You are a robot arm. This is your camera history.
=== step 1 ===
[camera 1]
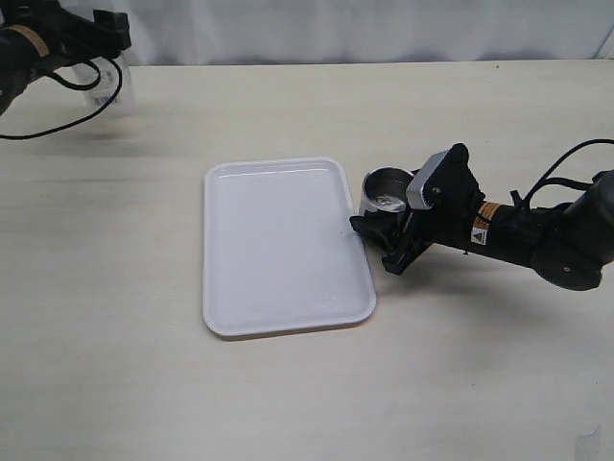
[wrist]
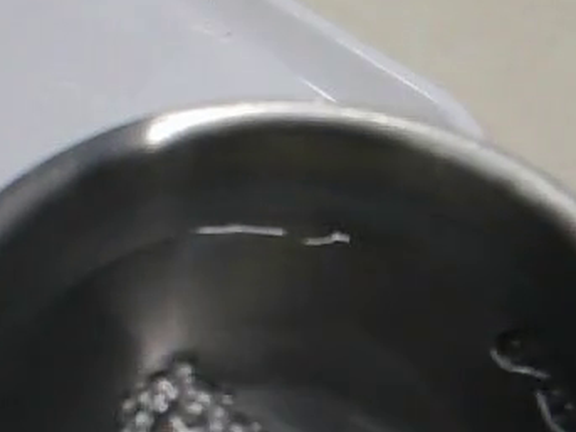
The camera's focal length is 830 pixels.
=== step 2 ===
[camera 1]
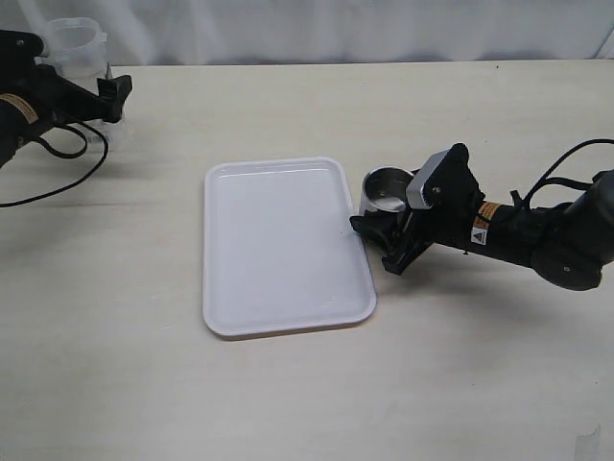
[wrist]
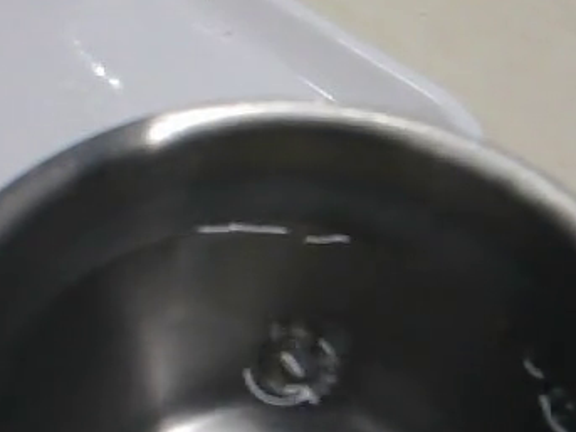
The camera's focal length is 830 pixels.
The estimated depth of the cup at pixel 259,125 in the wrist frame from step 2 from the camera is 9.3 cm.
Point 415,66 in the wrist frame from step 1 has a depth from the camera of 25.7 cm.
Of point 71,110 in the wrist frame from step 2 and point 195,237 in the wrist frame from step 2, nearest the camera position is point 195,237 in the wrist frame from step 2.
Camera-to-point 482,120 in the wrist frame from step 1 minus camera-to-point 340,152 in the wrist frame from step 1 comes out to 14.6 cm.
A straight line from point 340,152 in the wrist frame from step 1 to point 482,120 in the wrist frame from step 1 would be 15.6 cm long.
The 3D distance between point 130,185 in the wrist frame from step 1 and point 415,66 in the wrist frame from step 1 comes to 17.8 cm.
